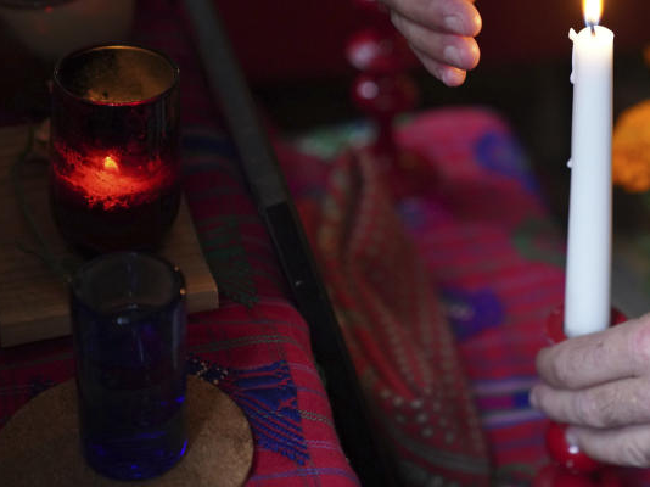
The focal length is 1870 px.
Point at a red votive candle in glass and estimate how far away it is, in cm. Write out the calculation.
Location: (113, 149)
Edge pixels: (111, 251), (116, 44)
Apparent size = √((116 − 111)² + (251 − 44)²) = 207 px
True size ≈ 10.0 cm
Depth = focal length × true size ÷ apparent size = 1870 × 10.0 ÷ 207 = 90.3 cm
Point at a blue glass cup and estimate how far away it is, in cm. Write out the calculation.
Location: (130, 364)
Edge pixels: (125, 252), (135, 479)
Apparent size = √((135 − 125)² + (479 − 252)²) = 227 px
True size ≈ 9.9 cm
Depth = focal length × true size ÷ apparent size = 1870 × 9.9 ÷ 227 = 81.6 cm
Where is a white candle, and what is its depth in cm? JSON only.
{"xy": [590, 174], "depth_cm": 86.9}
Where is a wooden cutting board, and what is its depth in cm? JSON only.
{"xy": [37, 251], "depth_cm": 93.6}
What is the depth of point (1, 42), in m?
1.019
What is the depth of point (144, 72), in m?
0.928
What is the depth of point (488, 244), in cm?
136.4
